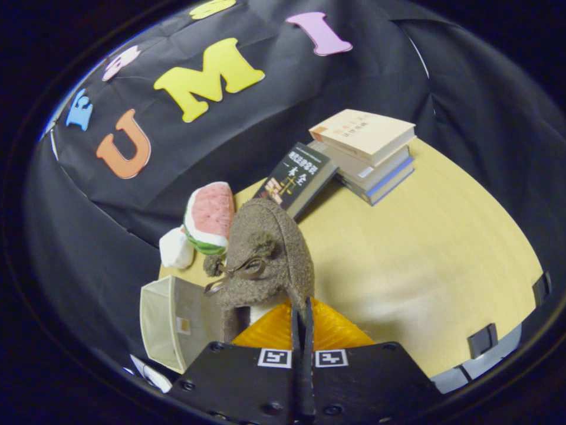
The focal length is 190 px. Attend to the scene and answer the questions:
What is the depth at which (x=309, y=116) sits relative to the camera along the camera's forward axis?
0.640 meters

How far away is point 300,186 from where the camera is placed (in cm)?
43.4

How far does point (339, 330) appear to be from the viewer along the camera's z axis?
85mm

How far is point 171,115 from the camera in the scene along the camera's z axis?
0.553m

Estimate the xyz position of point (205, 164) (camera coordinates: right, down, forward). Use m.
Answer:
(-0.326, -0.225, 0.718)

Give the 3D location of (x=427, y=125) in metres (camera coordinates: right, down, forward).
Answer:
(0.719, -0.532, 0.660)

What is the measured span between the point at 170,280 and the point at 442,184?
0.676 meters

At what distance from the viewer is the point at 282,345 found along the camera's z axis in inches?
2.92

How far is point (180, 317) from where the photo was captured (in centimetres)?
28.1

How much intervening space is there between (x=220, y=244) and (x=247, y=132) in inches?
18.64

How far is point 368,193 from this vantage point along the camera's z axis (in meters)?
0.393

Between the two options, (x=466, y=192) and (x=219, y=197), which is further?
(x=219, y=197)

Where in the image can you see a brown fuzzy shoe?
(267, 260)

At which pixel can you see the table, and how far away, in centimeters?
(429,260), 25.6 centimeters

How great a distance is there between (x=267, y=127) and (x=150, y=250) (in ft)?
3.409

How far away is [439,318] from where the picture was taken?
173 millimetres

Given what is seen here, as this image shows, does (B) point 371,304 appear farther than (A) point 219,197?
No

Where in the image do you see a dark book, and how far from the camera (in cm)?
(297, 176), 45.5 cm

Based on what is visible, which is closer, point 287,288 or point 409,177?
point 287,288

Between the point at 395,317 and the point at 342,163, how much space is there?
0.393m
